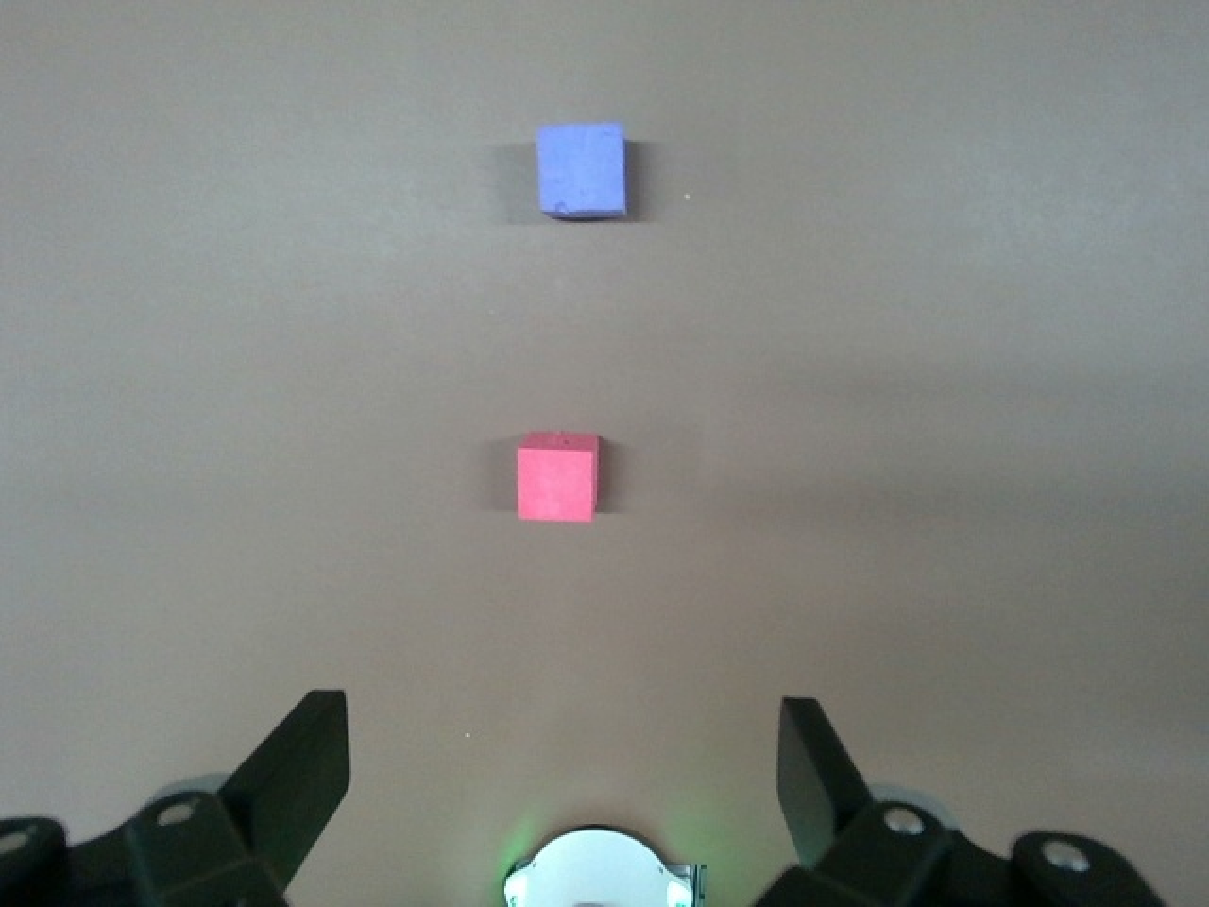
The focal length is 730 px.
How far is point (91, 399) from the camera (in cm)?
64.4
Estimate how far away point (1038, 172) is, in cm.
56.4
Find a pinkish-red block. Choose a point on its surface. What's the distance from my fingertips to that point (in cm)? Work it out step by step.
Where the fingertips would meet: pixel (564, 738), depth ≈ 16.4 cm
Pinkish-red block: pixel (556, 462), depth ≈ 57.8 cm
Ahead = object depth - fingertip depth = 57.8 - 16.4 = 41.4 cm
Right of the fingertips ≈ -3.2 cm
Down from the fingertips ≈ -6.2 cm
Straight-line distance = √(ahead² + right² + down²) = √(41.4² + (-3.2)² + (-6.2)²) = 42.0 cm
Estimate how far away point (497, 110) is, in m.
0.57
